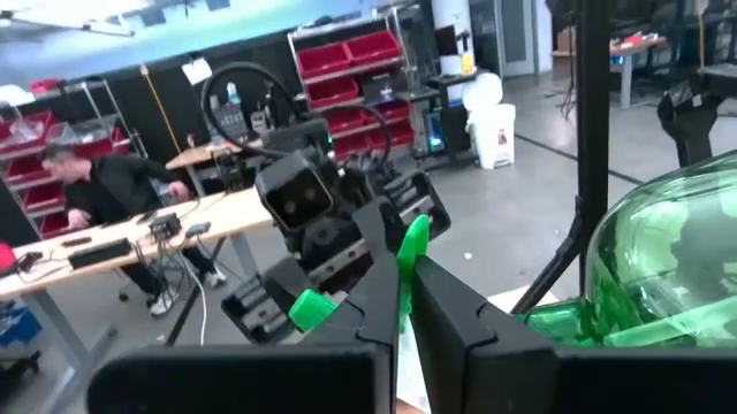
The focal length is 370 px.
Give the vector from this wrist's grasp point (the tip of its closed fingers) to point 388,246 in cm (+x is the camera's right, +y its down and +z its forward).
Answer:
(0.2, 0.8, 16.6)

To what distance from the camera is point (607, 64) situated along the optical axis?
53.2 centimetres

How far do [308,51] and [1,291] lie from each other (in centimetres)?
362.9

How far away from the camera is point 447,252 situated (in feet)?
9.035

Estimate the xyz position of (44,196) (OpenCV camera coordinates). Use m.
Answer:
(-3.718, -0.162, 4.183)

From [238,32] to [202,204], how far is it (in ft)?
10.333

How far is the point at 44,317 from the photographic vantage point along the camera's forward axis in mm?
2176

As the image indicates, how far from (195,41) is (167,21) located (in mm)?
382

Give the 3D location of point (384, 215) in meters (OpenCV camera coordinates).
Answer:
(0.009, 0.004, 0.276)

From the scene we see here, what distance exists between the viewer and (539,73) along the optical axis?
18.998ft

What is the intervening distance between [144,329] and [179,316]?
23.9 centimetres

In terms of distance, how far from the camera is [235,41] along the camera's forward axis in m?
4.505

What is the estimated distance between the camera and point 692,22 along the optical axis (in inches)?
181.28

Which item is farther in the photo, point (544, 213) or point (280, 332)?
point (544, 213)

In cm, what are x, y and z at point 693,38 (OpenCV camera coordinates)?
(405.2, -216.3, 463.9)

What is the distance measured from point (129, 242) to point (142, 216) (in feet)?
1.443

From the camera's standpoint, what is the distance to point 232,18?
4555mm

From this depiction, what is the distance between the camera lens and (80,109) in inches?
164.68

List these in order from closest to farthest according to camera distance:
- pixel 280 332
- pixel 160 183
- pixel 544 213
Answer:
pixel 280 332 → pixel 160 183 → pixel 544 213

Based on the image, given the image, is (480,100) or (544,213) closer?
(544,213)

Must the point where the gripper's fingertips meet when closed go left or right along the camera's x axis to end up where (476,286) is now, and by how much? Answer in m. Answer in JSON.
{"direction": "right", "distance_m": 0.641}

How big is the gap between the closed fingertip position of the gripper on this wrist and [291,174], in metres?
0.179

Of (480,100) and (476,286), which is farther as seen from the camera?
(480,100)

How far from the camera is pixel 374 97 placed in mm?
4410

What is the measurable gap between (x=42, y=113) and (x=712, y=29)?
786.7cm

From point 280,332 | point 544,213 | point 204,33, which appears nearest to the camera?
point 280,332

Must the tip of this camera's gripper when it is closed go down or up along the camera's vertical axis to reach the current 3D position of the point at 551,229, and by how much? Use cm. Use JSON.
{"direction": "down", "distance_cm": 12.1}
